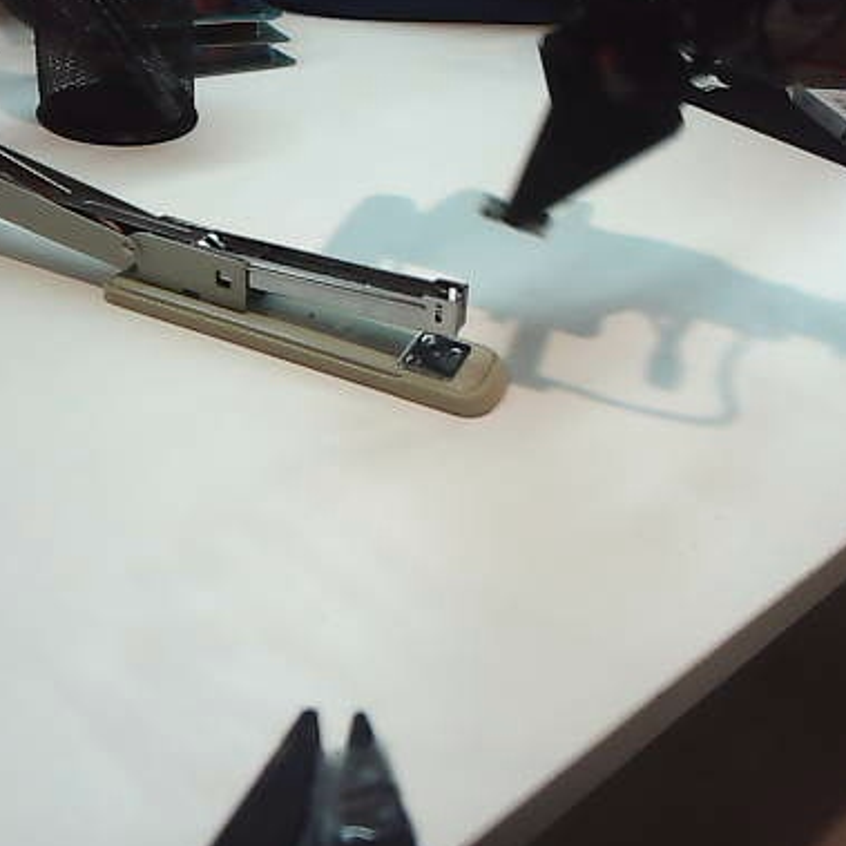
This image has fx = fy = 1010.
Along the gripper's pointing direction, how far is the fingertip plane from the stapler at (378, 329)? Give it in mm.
It's 281 mm.

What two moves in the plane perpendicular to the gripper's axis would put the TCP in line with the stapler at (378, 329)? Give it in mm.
The gripper should go 14 mm to the left and 106 mm down.

